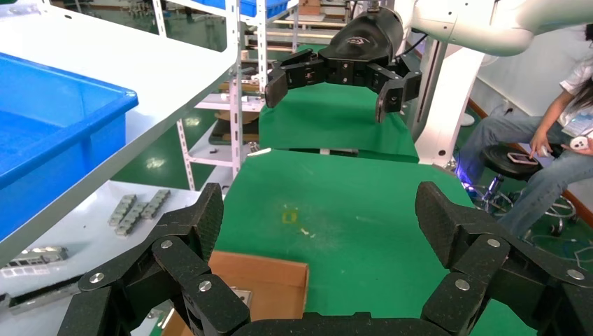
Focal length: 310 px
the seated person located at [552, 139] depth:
173.3 centimetres.
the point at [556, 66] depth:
247.8 centimetres.
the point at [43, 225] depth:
25.9 centimetres.
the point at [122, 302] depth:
9.5 centimetres.
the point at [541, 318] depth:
9.6 centimetres.
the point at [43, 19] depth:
66.5 centimetres.
